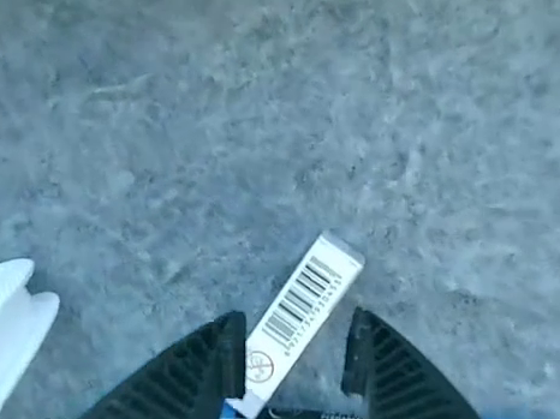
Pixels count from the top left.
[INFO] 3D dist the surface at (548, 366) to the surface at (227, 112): 12.4 centimeters
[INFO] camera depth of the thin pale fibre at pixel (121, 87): 18.4 centimeters
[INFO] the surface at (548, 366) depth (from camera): 15.6 centimeters
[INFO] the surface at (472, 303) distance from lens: 16.0 centimeters
